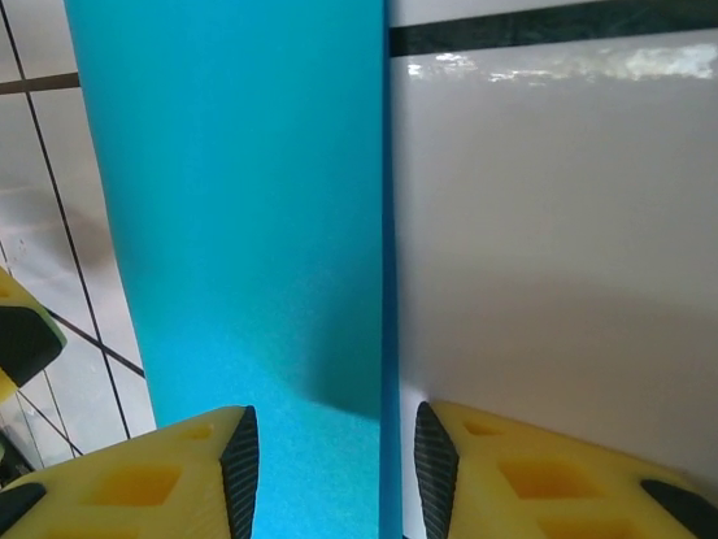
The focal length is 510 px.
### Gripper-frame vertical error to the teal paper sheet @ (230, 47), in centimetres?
It's 6.2 centimetres up in the gripper's frame.

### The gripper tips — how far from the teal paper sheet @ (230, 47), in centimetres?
7.2 centimetres from the fingertips.

